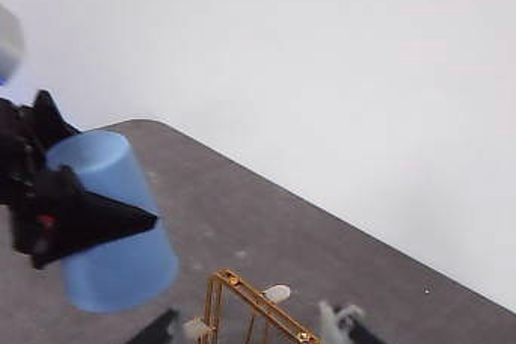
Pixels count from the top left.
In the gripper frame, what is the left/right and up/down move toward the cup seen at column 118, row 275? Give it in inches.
Shift 3.8 inches to the left and 5.5 inches down.
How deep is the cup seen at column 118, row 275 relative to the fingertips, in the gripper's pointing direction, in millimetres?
Still 284 millimetres.
